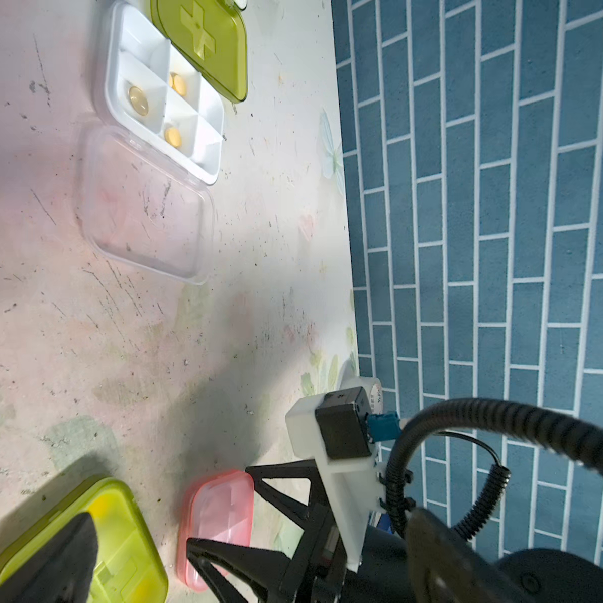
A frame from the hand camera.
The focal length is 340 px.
1. nearest to the jaws — the white tray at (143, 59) or the green lid at (203, 26)?
white tray
